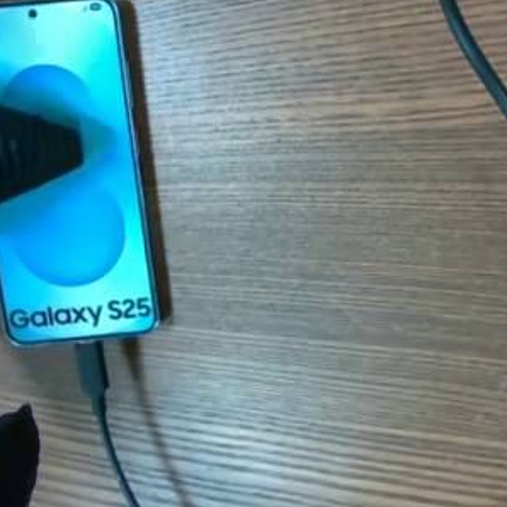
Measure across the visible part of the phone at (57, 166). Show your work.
Actual size ≈ 14.5 cm
Edge pixels: (32, 0), (84, 338)
Size in pixels = √((84 - 32)² + (338 - 0)²) = 342 px
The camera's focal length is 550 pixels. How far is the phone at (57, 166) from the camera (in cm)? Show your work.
Depth = focal length · actual size / size in pixels = 550 · 14.5 / 342 = 23.3 cm
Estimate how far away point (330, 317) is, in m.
0.223
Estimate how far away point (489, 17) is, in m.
0.183
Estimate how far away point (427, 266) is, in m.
0.205
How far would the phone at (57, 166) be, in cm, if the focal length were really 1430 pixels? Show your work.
Depth = focal length · actual size / size in pixels = 1430 · 14.5 / 342 = 60.6 cm
